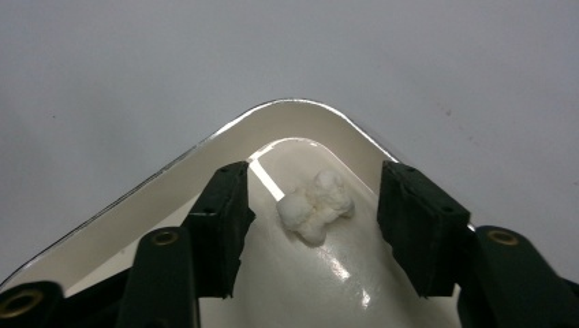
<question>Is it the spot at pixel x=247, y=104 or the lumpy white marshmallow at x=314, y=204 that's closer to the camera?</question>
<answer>The lumpy white marshmallow at x=314, y=204</answer>
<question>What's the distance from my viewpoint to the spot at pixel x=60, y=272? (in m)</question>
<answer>Approx. 0.105 metres</answer>
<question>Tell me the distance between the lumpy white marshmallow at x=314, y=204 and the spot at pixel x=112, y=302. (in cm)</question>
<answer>Approx. 6.4 centimetres</answer>
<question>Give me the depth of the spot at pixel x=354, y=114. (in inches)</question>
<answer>Approx. 5.4 inches</answer>
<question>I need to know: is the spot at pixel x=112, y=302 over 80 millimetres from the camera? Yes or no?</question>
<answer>No</answer>
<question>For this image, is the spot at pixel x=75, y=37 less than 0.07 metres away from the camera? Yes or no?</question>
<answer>No</answer>
